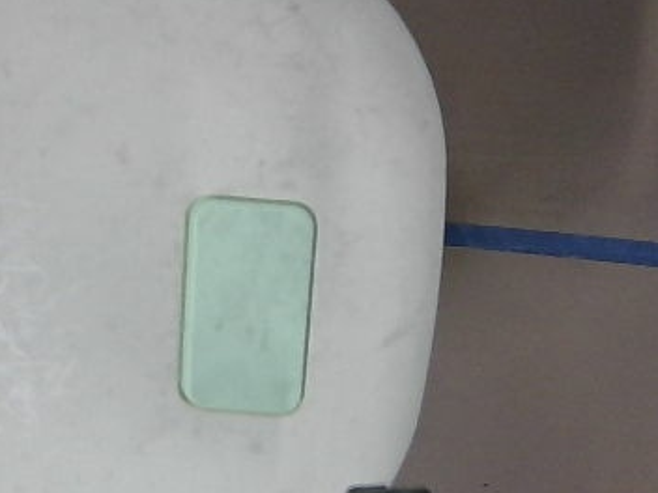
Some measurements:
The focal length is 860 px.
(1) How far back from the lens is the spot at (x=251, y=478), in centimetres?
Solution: 18.4cm
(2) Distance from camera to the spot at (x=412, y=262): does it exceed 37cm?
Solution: no
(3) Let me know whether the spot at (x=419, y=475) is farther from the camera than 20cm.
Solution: yes
